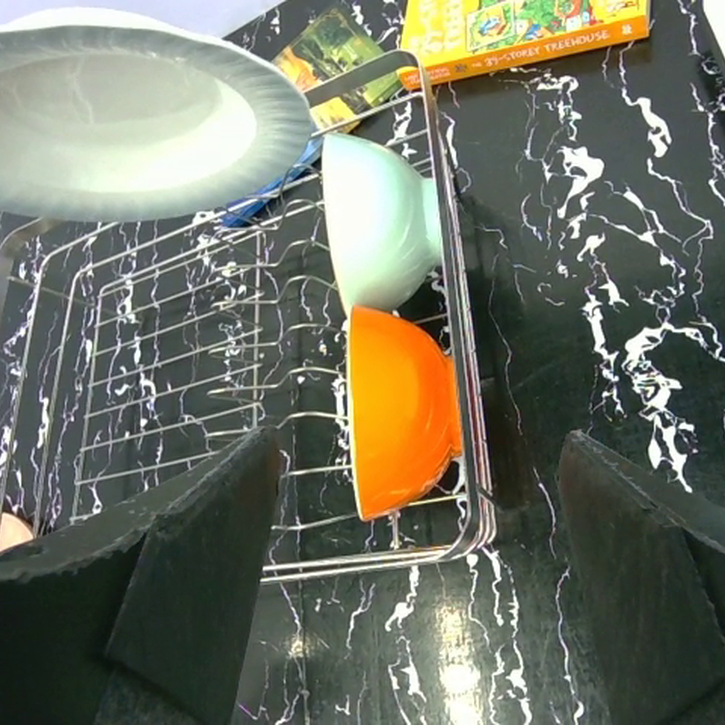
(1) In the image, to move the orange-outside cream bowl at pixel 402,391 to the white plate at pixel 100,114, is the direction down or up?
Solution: up
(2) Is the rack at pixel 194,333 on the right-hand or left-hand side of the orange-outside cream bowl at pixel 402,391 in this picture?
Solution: left
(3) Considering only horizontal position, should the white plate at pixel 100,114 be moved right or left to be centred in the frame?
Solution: right
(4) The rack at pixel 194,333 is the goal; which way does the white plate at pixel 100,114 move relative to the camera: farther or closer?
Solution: farther
